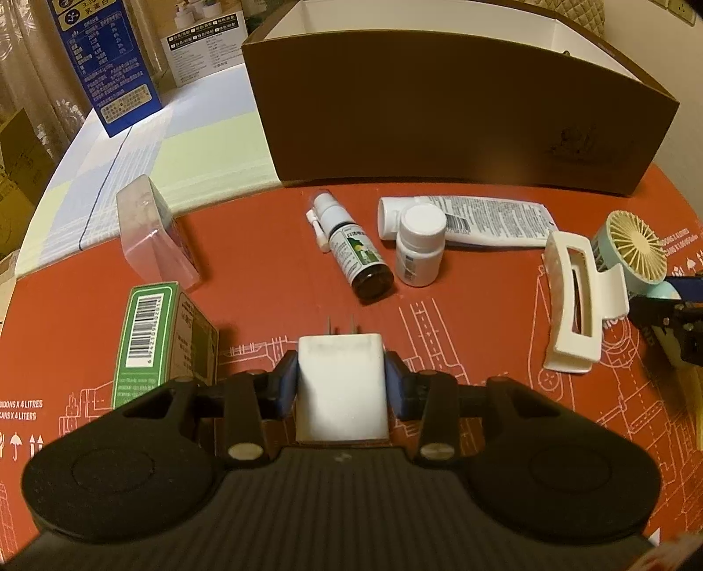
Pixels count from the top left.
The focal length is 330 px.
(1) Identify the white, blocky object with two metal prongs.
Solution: A plug adapter
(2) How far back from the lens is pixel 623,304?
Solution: 5.3 inches
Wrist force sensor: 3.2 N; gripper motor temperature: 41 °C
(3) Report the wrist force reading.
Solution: 3.2 N
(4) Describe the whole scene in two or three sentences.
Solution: A black gripper holds a white plug adapter over a red-orange surface printed with white line drawings. Around it are a green box, a small dark bottle, a white pill bottle, a white tube and a few plastic items. A large brown box with a white interior stands behind them, next to a pale checked cloth.
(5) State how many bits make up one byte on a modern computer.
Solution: Eight
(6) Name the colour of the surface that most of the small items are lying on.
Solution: Red-orange
